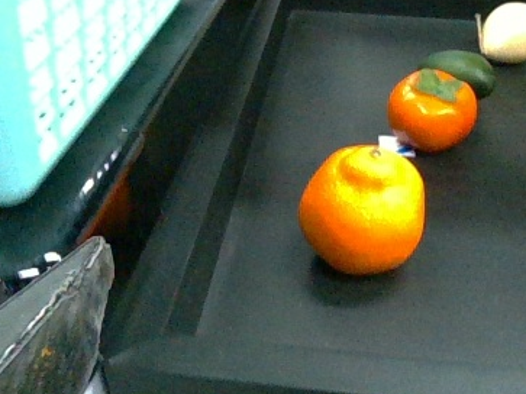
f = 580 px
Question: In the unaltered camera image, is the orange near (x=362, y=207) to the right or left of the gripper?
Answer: Right

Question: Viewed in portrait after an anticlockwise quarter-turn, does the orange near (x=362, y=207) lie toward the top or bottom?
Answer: Top

